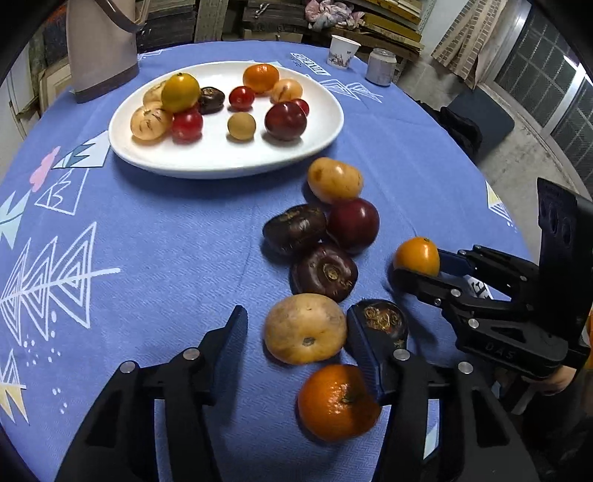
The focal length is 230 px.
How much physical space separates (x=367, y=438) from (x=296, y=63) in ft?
1.957

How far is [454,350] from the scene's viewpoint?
14.9 cm

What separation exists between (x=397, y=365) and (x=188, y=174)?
0.166 m

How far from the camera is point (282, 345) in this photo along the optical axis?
107mm

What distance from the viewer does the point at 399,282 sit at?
153mm

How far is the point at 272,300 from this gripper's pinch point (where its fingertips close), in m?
0.021

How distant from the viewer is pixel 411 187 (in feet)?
0.769

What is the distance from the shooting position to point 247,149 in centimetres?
19.3

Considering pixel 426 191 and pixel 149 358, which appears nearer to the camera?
pixel 149 358

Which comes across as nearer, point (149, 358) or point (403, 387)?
point (403, 387)

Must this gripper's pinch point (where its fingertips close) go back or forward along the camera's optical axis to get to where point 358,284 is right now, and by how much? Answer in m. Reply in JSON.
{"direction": "forward", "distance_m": 0.032}

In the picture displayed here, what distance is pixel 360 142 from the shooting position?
253 millimetres

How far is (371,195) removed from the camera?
0.210m

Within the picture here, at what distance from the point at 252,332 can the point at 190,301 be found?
4.4 cm

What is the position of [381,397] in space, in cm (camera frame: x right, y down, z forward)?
(2.8, 4.7, 6.0)

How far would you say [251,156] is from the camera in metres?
0.190

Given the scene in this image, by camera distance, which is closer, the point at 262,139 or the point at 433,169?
the point at 262,139

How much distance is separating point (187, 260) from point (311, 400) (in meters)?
0.116

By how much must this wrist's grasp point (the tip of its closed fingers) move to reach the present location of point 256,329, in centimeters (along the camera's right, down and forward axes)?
(-2.5, 1.2, 0.2)

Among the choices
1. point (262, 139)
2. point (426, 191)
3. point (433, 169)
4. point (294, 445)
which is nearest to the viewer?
point (294, 445)

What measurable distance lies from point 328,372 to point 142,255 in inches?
5.61

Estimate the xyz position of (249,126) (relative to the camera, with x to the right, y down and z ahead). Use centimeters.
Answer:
(-4.4, -11.5, 18.2)

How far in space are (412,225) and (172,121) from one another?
0.258m

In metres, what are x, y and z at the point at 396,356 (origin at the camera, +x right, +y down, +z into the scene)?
(0.036, 0.038, 0.071)

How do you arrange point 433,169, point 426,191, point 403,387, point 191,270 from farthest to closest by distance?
point 433,169 → point 426,191 → point 191,270 → point 403,387

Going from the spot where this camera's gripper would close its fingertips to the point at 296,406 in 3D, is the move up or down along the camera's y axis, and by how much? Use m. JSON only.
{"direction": "down", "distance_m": 0.057}

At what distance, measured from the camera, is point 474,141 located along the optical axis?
0.774 meters
